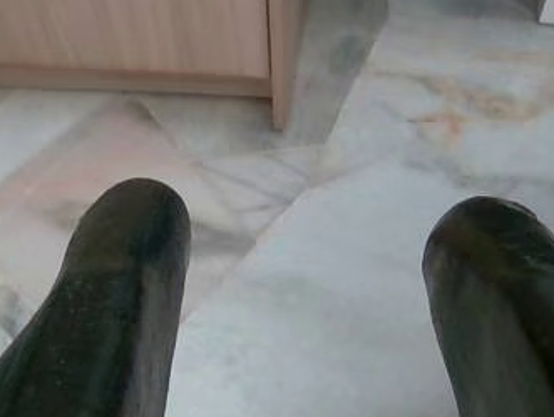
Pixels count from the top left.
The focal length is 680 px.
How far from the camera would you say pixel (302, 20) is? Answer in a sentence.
Seen from the camera, pixel (302, 20) lies at a depth of 96.6 cm.

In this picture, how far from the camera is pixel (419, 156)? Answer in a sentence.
Pixel (419, 156) appears at a camera distance of 87.3 cm.

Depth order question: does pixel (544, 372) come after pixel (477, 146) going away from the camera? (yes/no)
no

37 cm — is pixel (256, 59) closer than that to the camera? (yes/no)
no

